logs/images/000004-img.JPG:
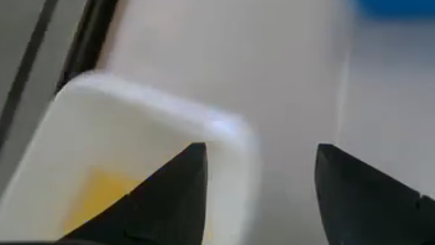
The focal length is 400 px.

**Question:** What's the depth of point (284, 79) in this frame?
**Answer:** 11.0 in.

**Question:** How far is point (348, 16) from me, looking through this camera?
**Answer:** 10.9 in.

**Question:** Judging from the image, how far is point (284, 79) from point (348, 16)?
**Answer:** 2.5 in.

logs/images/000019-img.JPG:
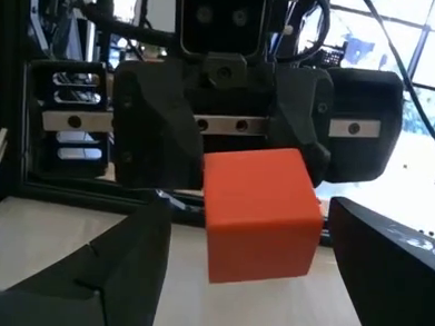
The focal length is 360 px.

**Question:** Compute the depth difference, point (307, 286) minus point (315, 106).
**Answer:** 12.1 in.

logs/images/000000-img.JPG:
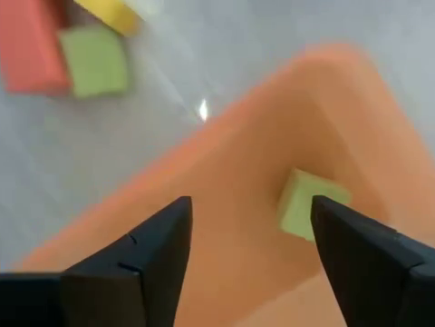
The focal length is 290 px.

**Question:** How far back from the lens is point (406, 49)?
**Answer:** 6.5 in.

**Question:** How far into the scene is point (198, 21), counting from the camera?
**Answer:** 7.0 in.

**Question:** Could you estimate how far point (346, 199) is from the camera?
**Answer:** 6.1 in.

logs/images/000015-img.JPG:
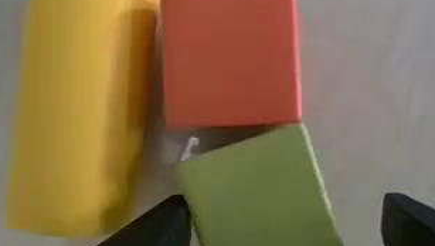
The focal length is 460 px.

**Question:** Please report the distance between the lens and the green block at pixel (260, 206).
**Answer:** 3.7 in.

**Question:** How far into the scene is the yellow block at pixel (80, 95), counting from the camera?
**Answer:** 4.0 in.

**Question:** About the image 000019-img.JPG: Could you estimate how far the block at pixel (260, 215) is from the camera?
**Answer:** 3.6 in.

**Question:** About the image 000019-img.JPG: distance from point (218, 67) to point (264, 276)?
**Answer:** 4.4 in.

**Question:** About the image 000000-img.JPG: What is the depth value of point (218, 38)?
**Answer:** 7.0 in.

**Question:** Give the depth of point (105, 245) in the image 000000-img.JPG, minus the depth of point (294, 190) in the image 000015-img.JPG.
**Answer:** 4.5 in.

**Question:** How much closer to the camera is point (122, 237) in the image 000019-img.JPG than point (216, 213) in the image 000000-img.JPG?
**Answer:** 4.5 in.

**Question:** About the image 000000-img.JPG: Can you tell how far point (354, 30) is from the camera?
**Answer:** 6.6 in.

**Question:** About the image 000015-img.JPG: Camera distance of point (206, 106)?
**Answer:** 3.7 in.

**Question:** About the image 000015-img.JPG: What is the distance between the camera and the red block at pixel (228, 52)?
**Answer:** 3.7 in.

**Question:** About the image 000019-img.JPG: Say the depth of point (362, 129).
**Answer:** 7.5 in.

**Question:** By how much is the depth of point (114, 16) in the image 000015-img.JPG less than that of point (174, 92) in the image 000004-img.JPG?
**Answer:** 8.1 in.

